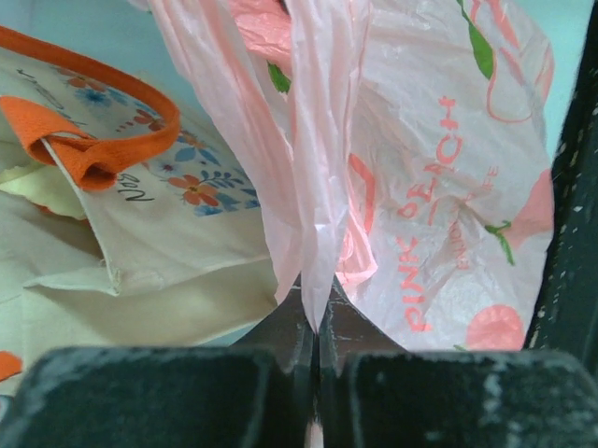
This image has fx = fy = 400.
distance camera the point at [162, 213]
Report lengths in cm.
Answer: 28.3cm from the camera.
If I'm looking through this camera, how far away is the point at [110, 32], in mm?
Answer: It's 543mm away.
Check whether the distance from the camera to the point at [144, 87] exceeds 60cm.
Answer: No
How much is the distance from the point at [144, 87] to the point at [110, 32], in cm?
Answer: Close to 24.3cm.
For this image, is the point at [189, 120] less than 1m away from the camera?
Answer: Yes
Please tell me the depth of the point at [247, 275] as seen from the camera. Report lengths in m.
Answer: Around 0.382m.
